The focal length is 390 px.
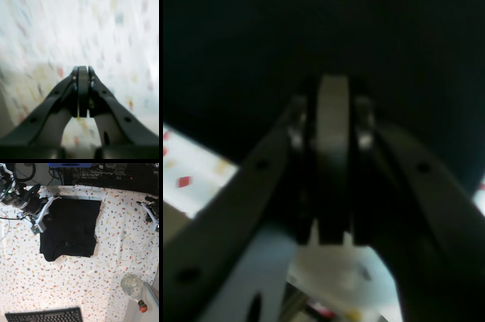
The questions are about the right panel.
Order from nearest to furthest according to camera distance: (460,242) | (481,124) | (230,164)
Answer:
1. (460,242)
2. (481,124)
3. (230,164)

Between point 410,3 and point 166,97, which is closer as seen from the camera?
point 410,3

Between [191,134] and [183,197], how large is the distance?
0.042 m

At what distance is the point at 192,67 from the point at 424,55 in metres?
0.143

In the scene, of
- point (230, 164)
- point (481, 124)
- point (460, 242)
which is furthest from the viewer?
point (230, 164)

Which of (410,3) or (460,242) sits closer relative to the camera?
(460,242)

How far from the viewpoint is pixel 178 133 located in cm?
25.2

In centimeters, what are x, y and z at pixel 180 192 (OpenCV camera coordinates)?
(-9.4, 2.0, 25.9)

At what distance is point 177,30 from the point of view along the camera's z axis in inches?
9.63

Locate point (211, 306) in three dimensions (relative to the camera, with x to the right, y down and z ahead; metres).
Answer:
(-0.016, 0.020, 0.056)

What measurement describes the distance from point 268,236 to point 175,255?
0.018 meters

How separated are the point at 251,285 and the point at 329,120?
0.044 m

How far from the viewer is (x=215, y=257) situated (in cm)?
6.2

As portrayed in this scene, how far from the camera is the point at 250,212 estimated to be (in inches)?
2.84

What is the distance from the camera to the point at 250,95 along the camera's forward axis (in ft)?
0.759

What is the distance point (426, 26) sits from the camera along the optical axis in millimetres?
194

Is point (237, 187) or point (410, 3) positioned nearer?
point (237, 187)

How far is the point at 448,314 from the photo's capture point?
62mm

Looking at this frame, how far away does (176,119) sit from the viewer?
0.251 m

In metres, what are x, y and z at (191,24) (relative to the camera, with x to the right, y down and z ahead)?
(-0.083, -0.086, 0.241)

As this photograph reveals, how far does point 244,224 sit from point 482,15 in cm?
17.0

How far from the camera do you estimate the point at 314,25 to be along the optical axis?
21.4cm

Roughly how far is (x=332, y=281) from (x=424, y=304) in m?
0.159
